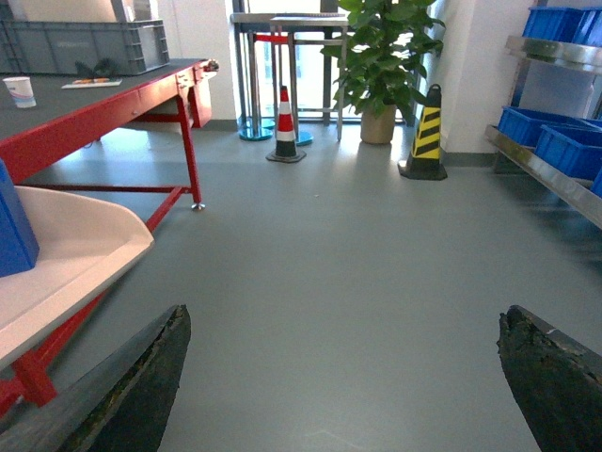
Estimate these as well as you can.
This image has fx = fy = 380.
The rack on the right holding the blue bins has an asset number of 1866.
Depth reading at the spot at pixel [64, 61], in centimetres? Return JSON. Answer: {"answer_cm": 174.1}
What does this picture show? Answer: It shows an indoor work area with a smooth grey floor, a red-framed table on the left, blue bins on a rack on the right, and cones and a leafy plant at the back, with two dark gripper fingers in the foreground.
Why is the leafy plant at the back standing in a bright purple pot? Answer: The pot isn't purple; it's a tan or beige colour.
What's the depth to the tray @ [66, 263], in centimetres? Return JSON. Answer: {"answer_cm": 29.1}
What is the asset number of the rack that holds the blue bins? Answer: It is 1866.
is the striped cone @ [284, 128] closer than 400 cm to the camera
Return JSON. Answer: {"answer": true}
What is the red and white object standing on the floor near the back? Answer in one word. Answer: Cone
